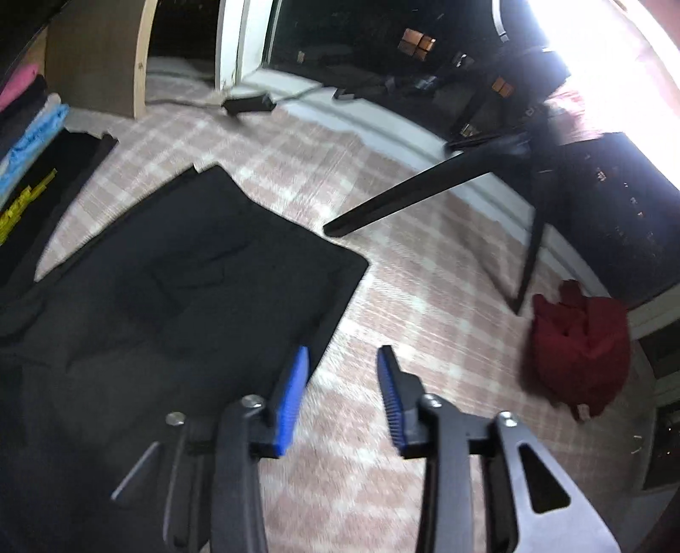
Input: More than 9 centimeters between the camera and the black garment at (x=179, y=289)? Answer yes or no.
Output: yes
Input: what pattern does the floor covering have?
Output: plaid, with pale crossing lines
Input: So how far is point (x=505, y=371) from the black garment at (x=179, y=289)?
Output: 24.7 centimeters
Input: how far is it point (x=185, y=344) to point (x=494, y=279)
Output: 24.6 centimeters
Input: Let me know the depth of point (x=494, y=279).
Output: 20.9 centimeters
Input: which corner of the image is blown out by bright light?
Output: the top right
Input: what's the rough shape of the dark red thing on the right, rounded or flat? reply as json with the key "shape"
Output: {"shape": "rounded"}
